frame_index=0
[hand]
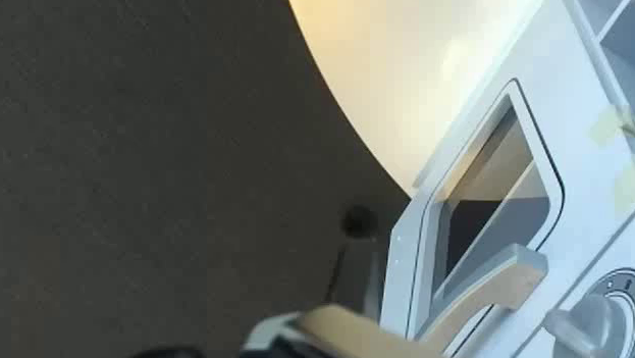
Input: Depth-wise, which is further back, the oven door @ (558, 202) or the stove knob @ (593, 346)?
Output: the oven door
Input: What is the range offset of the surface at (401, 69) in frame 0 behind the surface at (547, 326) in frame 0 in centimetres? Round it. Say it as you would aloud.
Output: thirty-seven centimetres
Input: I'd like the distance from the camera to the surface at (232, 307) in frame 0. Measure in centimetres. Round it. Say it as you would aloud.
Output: one hundred eighty-five centimetres
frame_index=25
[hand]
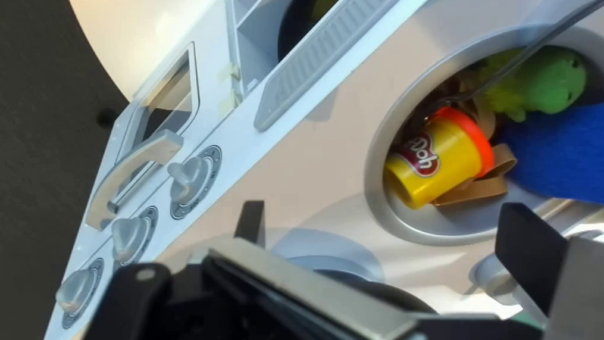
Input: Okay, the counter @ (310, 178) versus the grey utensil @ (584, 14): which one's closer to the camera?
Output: the grey utensil
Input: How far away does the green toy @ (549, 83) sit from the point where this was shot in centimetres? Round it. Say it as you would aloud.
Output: twenty-four centimetres
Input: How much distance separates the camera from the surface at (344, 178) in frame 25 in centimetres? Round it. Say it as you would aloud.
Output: twenty-six centimetres
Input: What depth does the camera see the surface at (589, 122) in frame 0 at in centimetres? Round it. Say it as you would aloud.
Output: thirty-five centimetres
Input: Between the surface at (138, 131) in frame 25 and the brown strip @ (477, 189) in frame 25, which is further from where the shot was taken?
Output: the surface at (138, 131) in frame 25
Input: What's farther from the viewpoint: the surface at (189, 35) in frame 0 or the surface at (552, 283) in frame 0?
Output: the surface at (189, 35) in frame 0
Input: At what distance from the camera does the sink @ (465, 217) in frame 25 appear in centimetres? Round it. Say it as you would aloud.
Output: thirty-two centimetres
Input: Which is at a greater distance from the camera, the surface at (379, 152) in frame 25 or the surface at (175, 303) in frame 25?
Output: the surface at (379, 152) in frame 25
